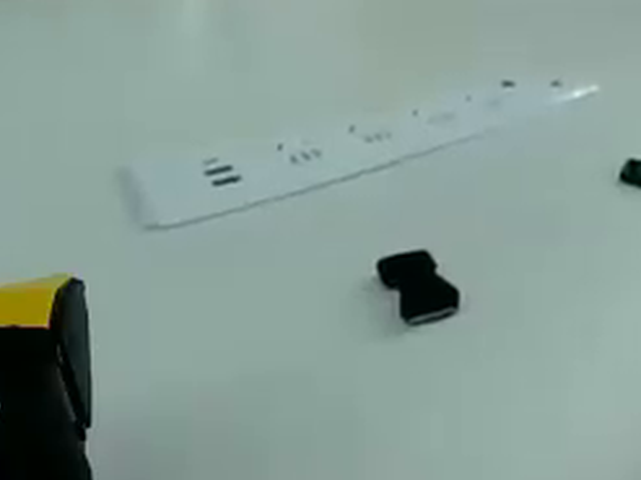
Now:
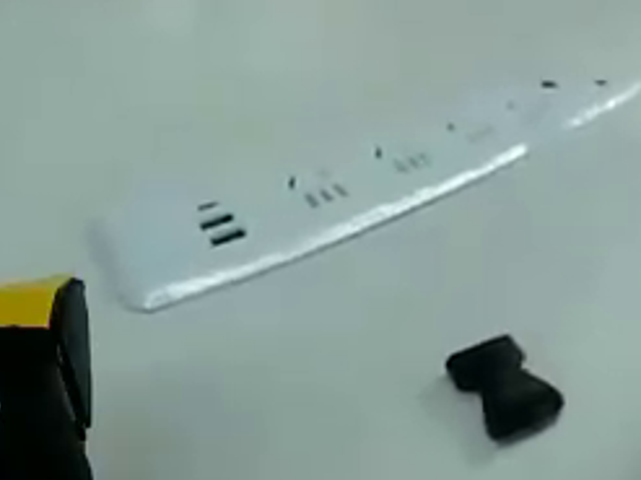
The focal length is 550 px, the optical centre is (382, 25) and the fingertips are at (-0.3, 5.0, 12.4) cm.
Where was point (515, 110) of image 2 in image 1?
[472, 102]
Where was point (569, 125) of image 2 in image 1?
[521, 115]
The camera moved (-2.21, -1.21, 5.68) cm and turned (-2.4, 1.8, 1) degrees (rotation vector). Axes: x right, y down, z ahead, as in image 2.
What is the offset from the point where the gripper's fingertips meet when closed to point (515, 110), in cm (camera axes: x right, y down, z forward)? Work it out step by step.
Same point in image 1: (472, 102)
Lens distortion: small
With the camera's turn undone = (472, 102) rotated by (2.4, -1.8, -1) degrees = (455, 77)
Shift in x = 455 - 515 = -60 px
Pixels from centre = 455 - 382 = 73 px
Depth = (focal length × move right - pixels from centre × move ahead) / shift = (550 × (-2.21) - 73 × 5.68) / (-60) = (-1215.5 - 414.64) / (-60) = -1630.14 / (-60) = 27.2 cm
Right of the camera ≈ 6.8 cm
Down from the camera ≈ 4.3 cm
From the fingertips = (right, down, depth) - fingertips = (6.8, 4.3, 27.2) - (-0.3, 5.0, 12.4) = (7.1, -0.7, 14.8) cm
Between the fingers? no
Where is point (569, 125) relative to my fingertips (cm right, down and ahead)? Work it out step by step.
Same point in image 1: (521, 115)
Lens distortion: too large to triangulate
Depth by eye ≈ 26.3 cm
Right of the camera ≈ 9.4 cm
Down from the camera ≈ 5.1 cm
From the fingertips = (right, down, depth) - fingertips = (9.4, 5.1, 26.3) - (-0.3, 5.0, 12.4) = (9.7, 0.1, 13.9) cm
Between the fingers? no
